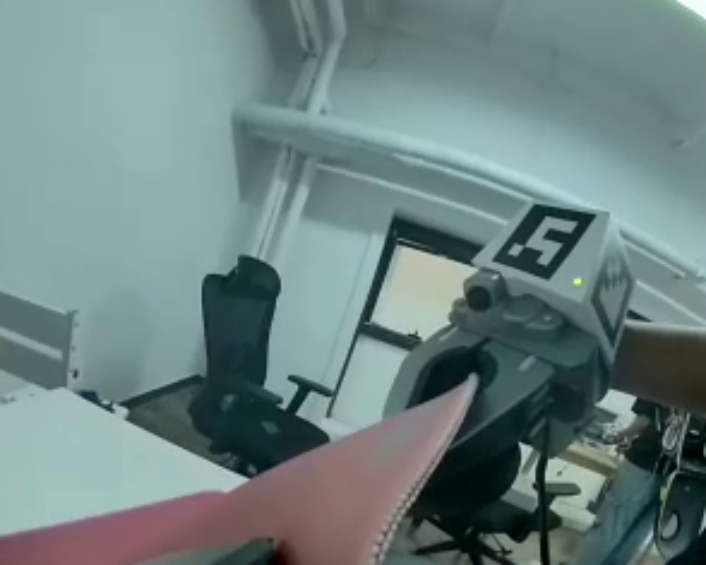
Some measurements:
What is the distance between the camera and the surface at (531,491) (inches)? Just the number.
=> 53.8
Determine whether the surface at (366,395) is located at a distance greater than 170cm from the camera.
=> yes
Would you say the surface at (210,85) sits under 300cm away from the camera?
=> yes
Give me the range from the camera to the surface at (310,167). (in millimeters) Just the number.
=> 2511
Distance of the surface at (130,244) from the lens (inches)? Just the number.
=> 61.3
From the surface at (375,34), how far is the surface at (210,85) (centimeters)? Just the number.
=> 135.1
